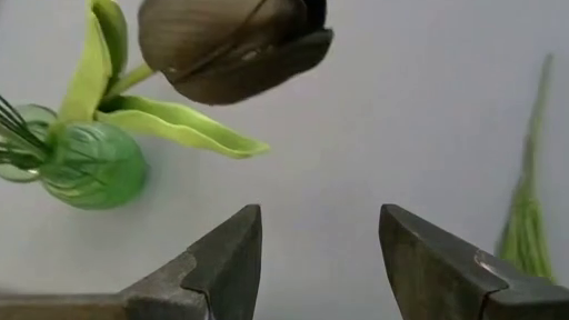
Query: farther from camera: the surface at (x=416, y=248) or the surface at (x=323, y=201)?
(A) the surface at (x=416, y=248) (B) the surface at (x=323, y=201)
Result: (B)
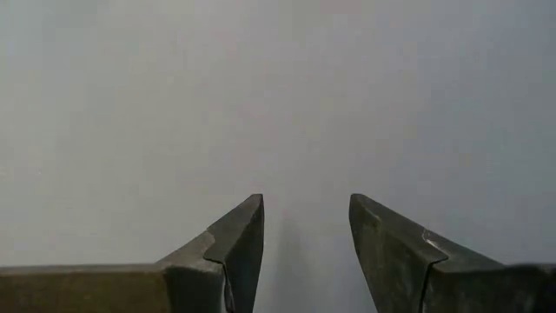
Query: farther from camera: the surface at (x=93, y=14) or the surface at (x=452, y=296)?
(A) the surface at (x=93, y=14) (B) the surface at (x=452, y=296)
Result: (A)
